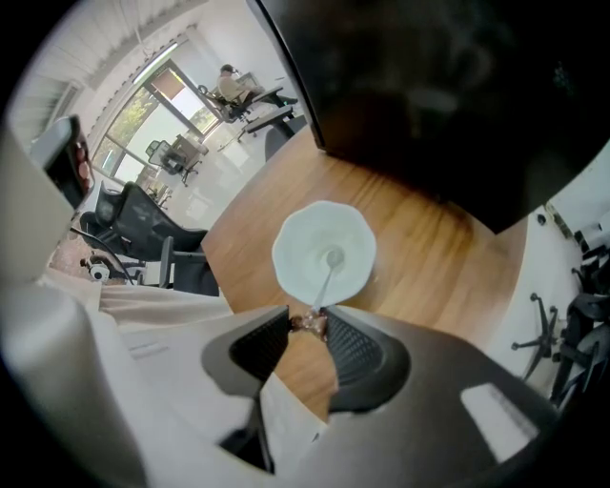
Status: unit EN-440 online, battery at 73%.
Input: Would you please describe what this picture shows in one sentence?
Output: A gripper is positioned over a brown desk with a white, bowl-like container on it, in a bright office with black chairs, large windows and a person seated in the background.
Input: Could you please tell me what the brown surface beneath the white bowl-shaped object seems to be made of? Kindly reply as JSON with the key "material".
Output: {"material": "wood"}
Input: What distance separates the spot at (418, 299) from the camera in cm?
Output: Approx. 15.3 centimeters.
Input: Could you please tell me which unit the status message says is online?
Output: EN-440
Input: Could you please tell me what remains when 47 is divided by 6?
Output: A remainder of 5
